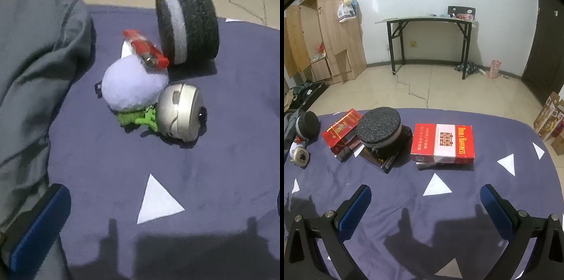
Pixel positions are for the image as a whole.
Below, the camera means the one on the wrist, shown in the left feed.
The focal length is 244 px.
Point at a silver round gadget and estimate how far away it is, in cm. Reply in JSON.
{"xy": [179, 112], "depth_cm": 18.6}
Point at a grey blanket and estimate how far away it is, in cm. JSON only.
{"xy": [17, 53], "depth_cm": 20.1}
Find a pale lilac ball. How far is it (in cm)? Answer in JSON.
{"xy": [132, 86], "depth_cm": 20.8}
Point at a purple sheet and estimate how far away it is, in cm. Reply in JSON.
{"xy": [216, 156], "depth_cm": 20.5}
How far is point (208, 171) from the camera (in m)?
0.200
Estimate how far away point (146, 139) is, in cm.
21.5
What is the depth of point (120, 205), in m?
0.187
